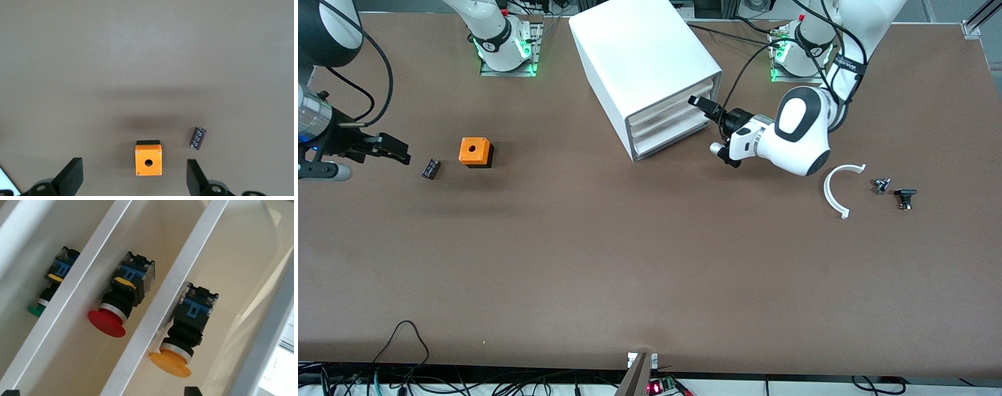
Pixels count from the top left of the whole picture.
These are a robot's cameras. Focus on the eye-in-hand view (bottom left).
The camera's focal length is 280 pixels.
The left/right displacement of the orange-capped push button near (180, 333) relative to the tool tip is 6 cm right.
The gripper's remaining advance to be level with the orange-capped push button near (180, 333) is 9 cm.
